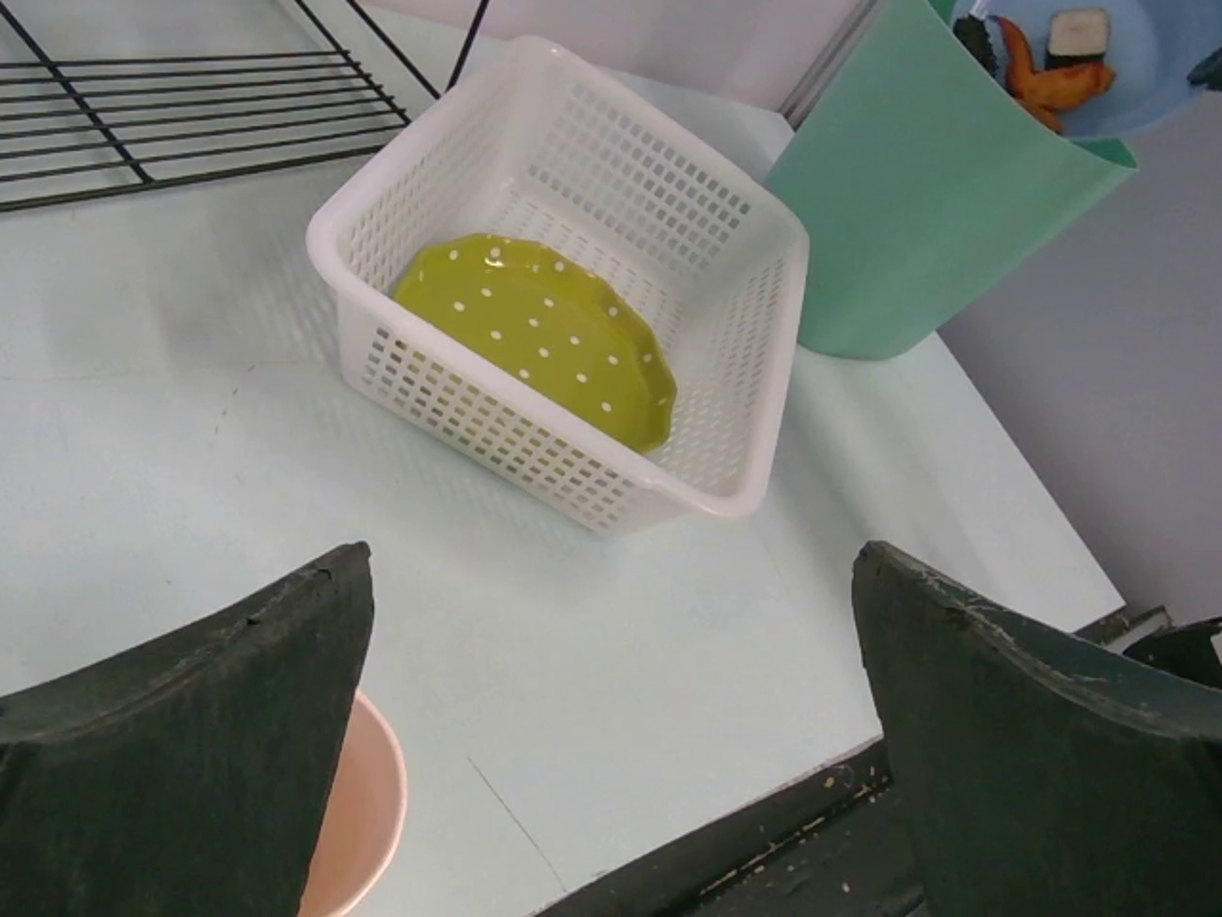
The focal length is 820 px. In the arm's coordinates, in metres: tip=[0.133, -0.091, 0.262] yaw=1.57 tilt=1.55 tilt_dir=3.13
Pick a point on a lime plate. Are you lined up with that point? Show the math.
Lime plate: pixel (493, 287)
Going straight down, the gripper lands at: (354, 816)
Offset right in the image ≈ 0.038 m
Offset up in the image ≈ 0.360 m
Image right, in the arm's axes = (cos(yaw), sin(yaw)) = (cos(1.57), sin(1.57)) = (0.001, 1.000)
Image up, in the arm's axes = (-sin(yaw), cos(yaw)) = (-1.000, 0.001)
Move = offset right × image right + offset up × image up = 0.038 × (0.001, 1.000) + 0.360 × (-1.000, 0.001) = (-0.360, 0.038) m
Target = tip + move = (0.133, -0.091) + (-0.360, 0.038) = (-0.227, -0.053) m
Length of the move = √((-0.360)² + 0.038²) = 0.362 m
Lined up (within 0.02 m)? 0.362 ≥ 0.02, so no
